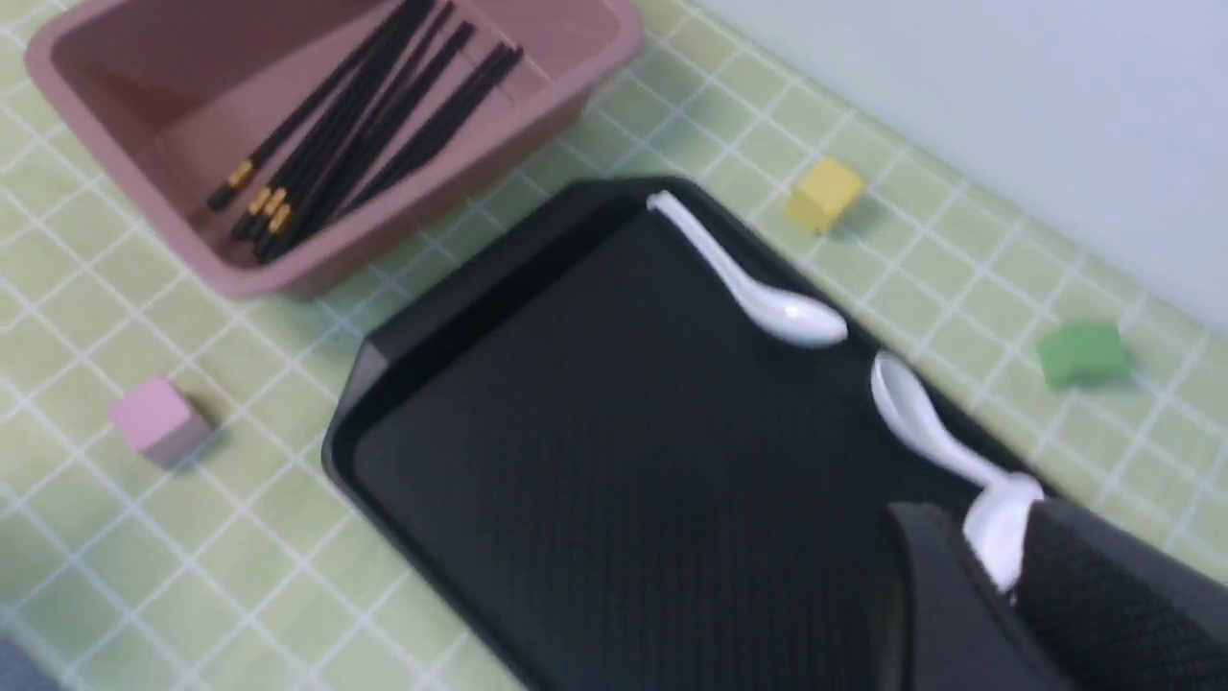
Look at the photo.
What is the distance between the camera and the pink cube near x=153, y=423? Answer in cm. About 47.6 centimetres.
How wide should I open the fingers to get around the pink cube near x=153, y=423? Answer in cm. About 5.1 centimetres.
